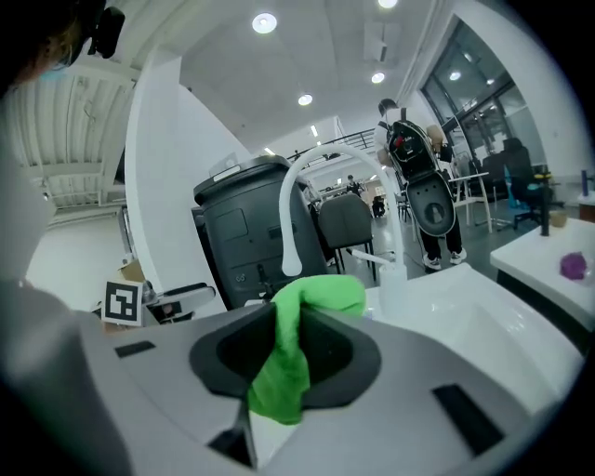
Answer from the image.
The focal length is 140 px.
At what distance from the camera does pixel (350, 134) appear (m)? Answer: 4.52 meters
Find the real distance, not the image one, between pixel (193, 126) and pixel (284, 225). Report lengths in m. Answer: 2.58 meters
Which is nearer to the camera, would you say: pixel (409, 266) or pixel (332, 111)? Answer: pixel (409, 266)
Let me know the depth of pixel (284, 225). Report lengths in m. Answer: 0.20 meters
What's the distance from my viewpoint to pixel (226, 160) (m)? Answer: 1.72 meters
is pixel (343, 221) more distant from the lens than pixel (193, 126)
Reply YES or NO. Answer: NO
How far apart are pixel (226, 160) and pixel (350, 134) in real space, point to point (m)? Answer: 5.20 meters
